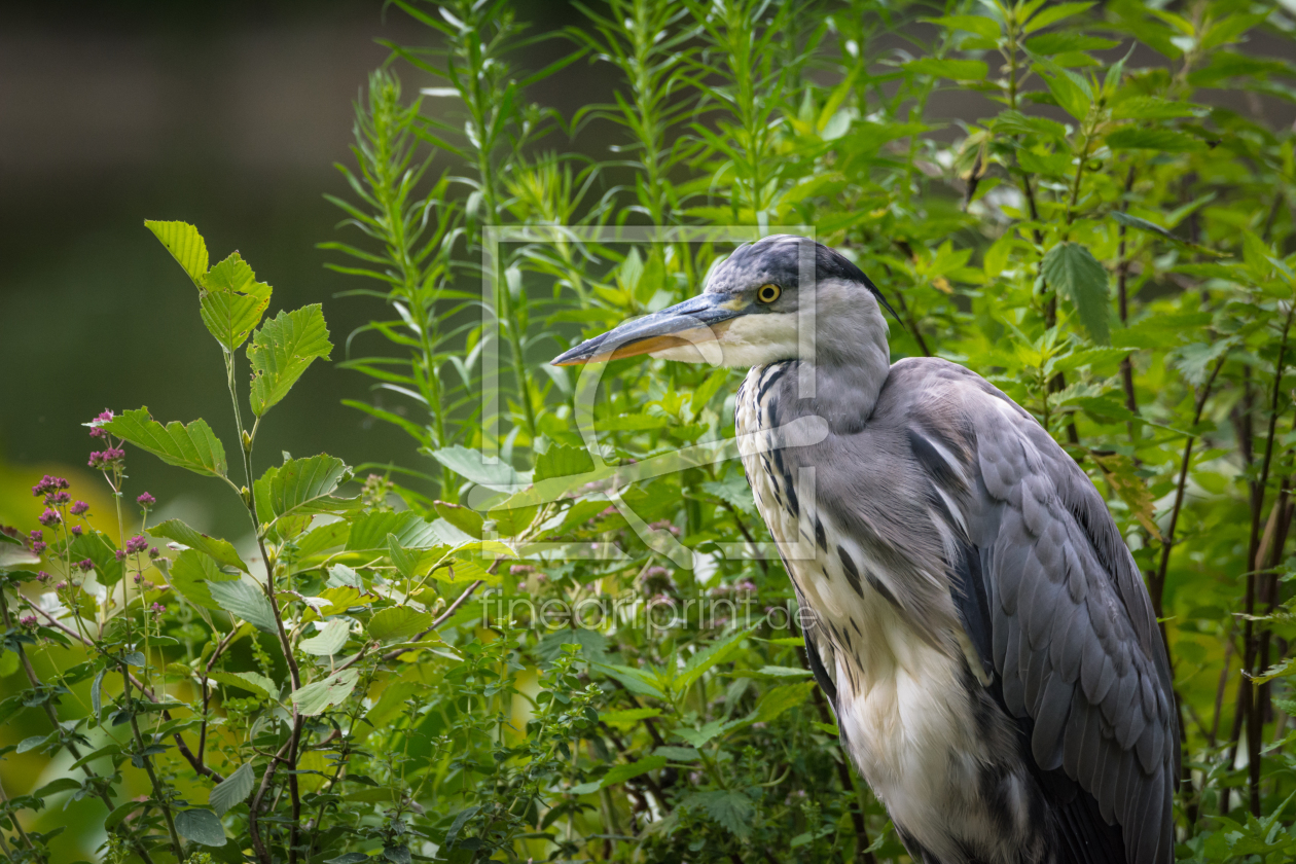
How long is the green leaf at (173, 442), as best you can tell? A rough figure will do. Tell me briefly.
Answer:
About 65 millimetres, I think.
